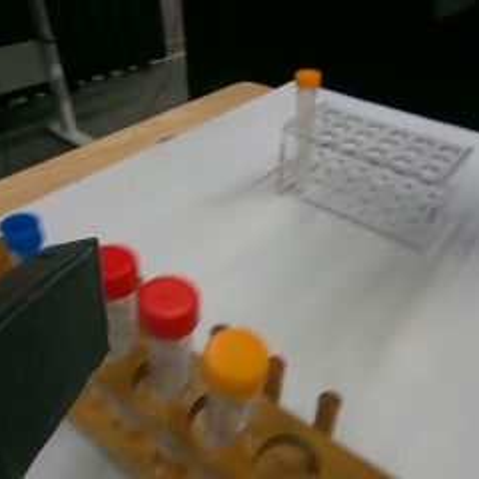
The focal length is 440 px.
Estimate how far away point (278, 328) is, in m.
0.305
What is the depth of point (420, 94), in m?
1.048
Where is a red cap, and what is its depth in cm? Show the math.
Location: (168, 296)
Endpoints: (168, 276), (168, 338)
Size in the image = 338 - 276 = 62 px
True size ≈ 2.1 cm
Distance = focal length · true size / size in the image = 440 · 2.1 / 62 = 14.9 cm
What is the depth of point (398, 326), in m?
0.311
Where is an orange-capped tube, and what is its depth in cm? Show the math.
Location: (236, 356)
Endpoints: (208, 387), (262, 387)
Size in the image = 262 - 208 = 54 px
True size ≈ 1.7 cm
Distance = focal length · true size / size in the image = 440 · 1.7 / 54 = 13.9 cm
